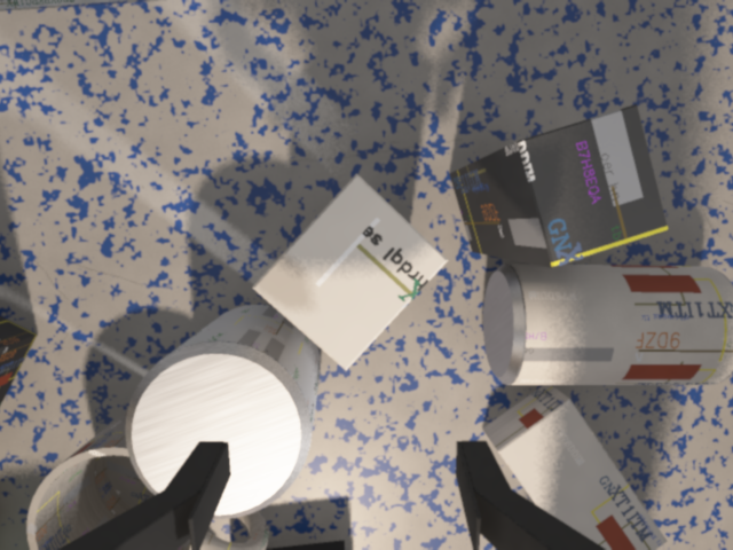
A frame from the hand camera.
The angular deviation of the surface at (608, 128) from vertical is 90 degrees.
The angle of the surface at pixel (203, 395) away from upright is 90 degrees.
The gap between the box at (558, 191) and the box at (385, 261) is 36 mm.
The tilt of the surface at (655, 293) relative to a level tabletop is 39 degrees.
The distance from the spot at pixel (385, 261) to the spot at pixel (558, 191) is 69 mm.
